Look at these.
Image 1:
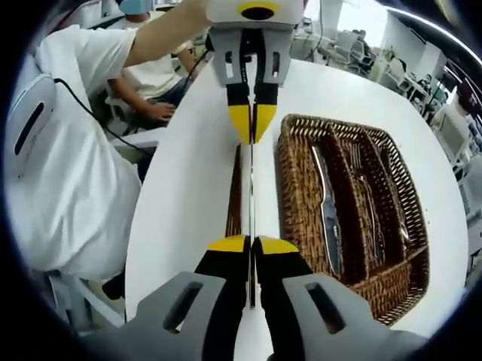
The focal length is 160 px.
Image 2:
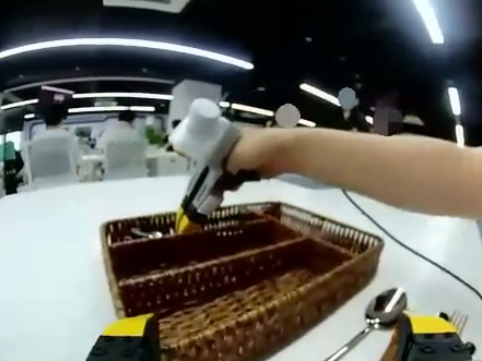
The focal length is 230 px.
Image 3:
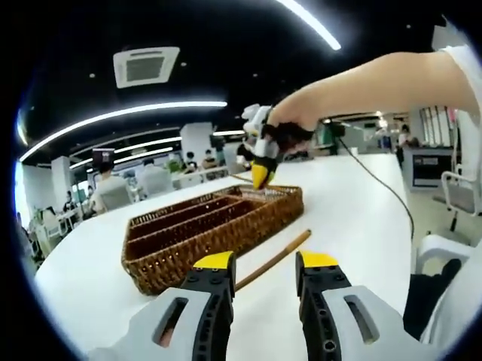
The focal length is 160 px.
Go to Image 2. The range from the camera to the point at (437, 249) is 41.3 cm.
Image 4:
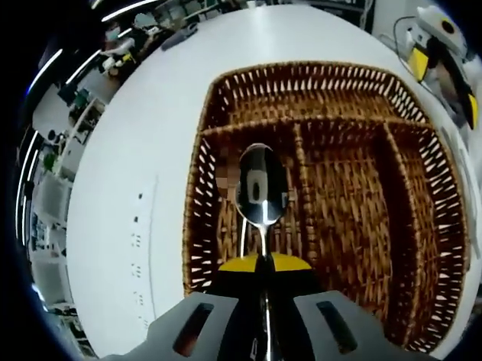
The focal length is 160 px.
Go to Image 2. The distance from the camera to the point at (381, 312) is 18.8 cm.
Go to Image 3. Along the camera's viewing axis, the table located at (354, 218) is 24.6 cm out.
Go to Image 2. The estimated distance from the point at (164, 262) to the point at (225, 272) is 9.2 cm.
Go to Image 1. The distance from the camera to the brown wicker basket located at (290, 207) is 18.3 cm.
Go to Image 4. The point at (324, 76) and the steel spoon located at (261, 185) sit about 16.4 cm from each other.
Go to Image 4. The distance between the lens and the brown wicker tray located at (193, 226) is 11.9 cm.
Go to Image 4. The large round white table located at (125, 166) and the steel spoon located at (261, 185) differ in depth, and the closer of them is the steel spoon.
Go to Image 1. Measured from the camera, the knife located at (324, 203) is 20.6 cm away.
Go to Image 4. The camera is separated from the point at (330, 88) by 16.6 cm.
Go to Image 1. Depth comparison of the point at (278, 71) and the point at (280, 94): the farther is the point at (280, 94).
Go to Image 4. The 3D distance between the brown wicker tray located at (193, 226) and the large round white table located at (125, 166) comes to 22.4 cm.
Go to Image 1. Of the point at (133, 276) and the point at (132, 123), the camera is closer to the point at (133, 276).
